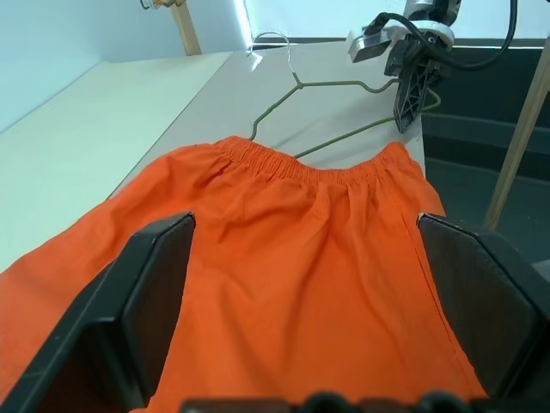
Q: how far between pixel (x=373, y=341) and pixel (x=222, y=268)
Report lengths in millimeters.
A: 155
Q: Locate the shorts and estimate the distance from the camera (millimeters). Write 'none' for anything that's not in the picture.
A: (x=291, y=258), 320 millimeters
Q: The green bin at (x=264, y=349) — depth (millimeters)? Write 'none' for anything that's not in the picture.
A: none
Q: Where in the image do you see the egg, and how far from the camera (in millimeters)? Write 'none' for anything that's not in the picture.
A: none
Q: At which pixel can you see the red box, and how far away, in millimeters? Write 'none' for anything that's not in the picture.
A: none
